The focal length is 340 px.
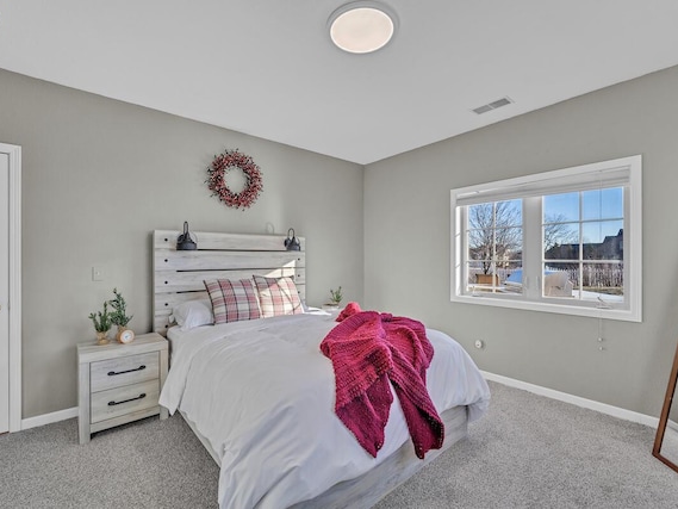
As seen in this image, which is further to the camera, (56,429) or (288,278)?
(288,278)

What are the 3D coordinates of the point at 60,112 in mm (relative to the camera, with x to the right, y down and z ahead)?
(-2162, -1099, 2652)

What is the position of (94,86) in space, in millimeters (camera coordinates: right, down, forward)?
(-1894, -1302, 2655)

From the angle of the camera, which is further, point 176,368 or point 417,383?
point 176,368

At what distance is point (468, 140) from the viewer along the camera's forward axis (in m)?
3.70

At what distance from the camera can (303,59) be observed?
231cm

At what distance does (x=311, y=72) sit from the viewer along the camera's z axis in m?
2.47

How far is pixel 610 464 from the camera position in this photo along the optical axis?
6.98 ft

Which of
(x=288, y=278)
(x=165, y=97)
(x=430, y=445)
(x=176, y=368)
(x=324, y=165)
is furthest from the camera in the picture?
(x=324, y=165)

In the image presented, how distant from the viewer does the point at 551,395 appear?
3094 millimetres

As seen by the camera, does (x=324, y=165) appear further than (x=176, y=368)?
Yes

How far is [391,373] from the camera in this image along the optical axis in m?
1.76

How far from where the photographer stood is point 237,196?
141 inches

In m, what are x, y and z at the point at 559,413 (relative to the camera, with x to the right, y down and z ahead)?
(1.77, 1.28, 2.79)

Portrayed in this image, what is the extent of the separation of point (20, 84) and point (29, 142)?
0.42 m

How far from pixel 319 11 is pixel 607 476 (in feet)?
10.2

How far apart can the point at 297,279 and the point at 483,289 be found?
2063mm

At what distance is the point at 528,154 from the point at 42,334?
4.35m

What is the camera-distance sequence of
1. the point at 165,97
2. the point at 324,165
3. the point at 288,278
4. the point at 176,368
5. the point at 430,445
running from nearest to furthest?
the point at 430,445 → the point at 176,368 → the point at 165,97 → the point at 288,278 → the point at 324,165

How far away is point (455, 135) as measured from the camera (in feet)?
12.3

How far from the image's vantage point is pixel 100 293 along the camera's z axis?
2816 mm

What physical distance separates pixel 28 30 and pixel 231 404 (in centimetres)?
248

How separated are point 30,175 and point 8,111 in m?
0.46
